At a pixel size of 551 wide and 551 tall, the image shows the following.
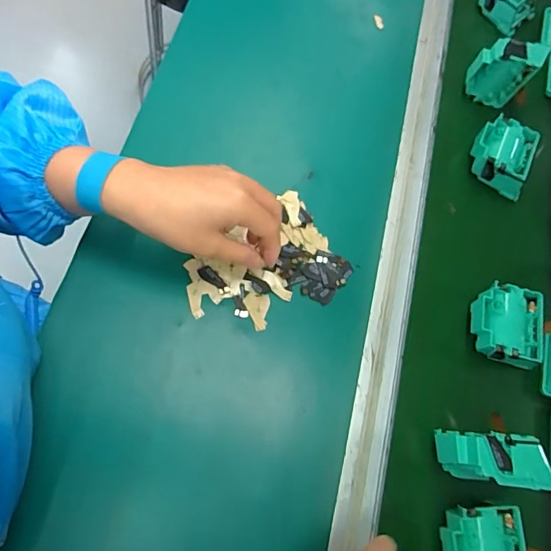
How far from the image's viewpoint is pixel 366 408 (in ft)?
1.348

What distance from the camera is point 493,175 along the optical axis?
1.686 feet

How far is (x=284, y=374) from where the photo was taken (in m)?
0.798

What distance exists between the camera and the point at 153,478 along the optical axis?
0.625 metres

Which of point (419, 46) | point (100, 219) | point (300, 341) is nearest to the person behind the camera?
point (100, 219)

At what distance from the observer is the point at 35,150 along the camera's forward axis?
322 mm

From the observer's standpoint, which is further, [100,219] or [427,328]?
[427,328]

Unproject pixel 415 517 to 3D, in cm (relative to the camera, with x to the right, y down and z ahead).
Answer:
(12.8, 22.2, 39.4)

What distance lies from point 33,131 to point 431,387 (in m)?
0.441

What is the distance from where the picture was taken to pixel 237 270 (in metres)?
0.433

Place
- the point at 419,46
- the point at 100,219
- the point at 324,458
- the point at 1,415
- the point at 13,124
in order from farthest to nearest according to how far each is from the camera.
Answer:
the point at 324,458 → the point at 419,46 → the point at 100,219 → the point at 13,124 → the point at 1,415

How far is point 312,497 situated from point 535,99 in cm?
62.2

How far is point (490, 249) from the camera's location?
1.656 ft

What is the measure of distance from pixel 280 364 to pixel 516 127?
53.2cm

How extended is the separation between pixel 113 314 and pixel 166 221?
0.573m

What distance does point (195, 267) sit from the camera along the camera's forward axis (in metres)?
0.429

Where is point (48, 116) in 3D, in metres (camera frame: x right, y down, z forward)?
(-0.186, -0.131, 0.352)

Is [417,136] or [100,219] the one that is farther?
[417,136]

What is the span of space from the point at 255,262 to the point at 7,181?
7.91 inches

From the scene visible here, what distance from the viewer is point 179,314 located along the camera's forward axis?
2.882 feet

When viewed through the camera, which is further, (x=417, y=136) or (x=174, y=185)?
(x=417, y=136)

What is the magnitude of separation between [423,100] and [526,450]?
422 mm

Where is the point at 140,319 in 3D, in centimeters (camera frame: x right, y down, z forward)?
(-26.7, 8.7, 84.4)
